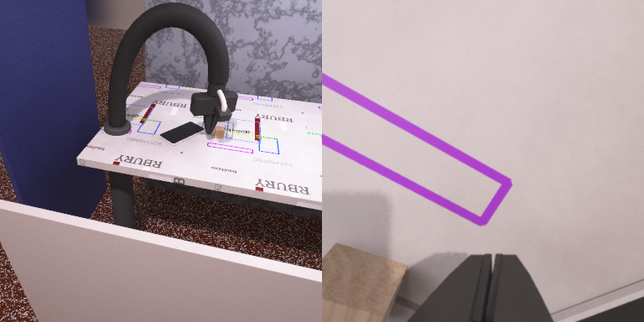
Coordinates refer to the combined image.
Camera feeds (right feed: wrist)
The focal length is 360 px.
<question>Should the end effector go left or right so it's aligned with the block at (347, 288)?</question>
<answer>left</answer>
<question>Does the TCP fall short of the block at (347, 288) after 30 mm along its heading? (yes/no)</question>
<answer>No.</answer>
